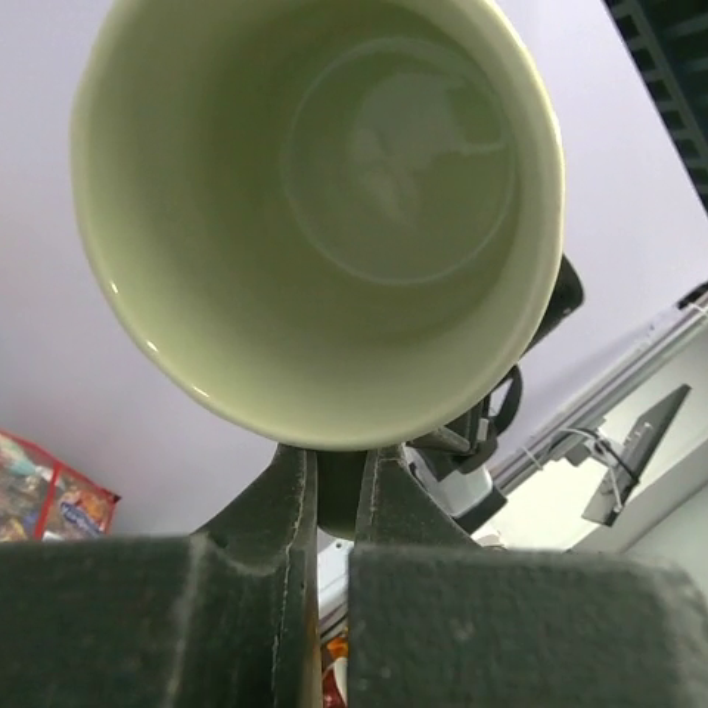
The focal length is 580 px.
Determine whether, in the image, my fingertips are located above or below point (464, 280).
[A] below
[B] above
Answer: A
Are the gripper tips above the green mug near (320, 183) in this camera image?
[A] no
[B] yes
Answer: A
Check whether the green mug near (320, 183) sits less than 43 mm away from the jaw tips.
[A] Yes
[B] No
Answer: B
